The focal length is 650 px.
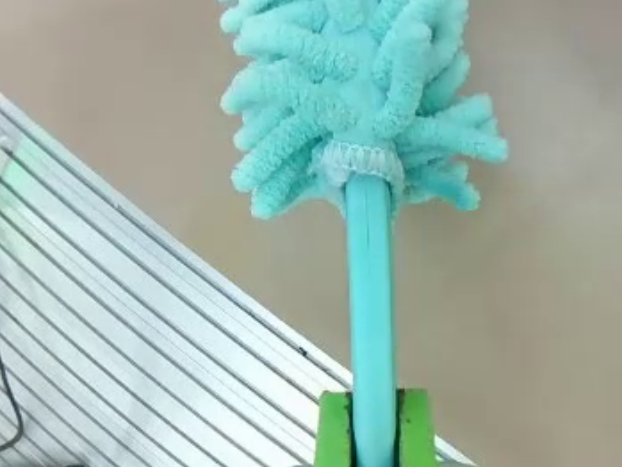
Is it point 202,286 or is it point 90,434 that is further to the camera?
point 90,434

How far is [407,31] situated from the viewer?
0.125 m

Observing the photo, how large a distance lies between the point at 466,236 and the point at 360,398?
25.2cm

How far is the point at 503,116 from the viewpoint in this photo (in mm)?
348

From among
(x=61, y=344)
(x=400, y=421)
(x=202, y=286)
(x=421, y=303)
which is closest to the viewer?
(x=400, y=421)

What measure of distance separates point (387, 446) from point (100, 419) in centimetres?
56.8

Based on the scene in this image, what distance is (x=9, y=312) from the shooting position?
2.059ft

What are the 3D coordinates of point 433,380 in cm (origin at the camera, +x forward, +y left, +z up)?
(38.3, -7.5, -9.0)

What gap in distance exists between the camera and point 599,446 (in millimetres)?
361

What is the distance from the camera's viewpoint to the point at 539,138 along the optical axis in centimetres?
34.5

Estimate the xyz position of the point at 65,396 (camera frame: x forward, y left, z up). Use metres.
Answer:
(0.627, 0.259, -0.170)

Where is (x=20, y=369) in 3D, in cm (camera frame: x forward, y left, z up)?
(63.8, 31.5, -14.6)

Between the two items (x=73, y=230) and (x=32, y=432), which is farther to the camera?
(x=32, y=432)

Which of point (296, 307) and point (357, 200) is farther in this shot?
point (296, 307)

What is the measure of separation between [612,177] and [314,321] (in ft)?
0.653

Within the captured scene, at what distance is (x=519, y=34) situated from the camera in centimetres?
33.8

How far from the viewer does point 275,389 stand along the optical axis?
566 millimetres

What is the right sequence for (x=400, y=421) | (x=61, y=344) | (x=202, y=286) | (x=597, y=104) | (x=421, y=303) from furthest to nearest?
(x=61, y=344) > (x=202, y=286) > (x=421, y=303) > (x=597, y=104) > (x=400, y=421)

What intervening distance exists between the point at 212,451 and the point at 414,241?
0.340 meters

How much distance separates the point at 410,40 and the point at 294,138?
0.105ft

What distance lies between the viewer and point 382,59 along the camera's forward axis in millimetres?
128

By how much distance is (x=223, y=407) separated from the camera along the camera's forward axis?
0.582 m

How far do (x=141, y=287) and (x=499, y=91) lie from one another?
0.377 m
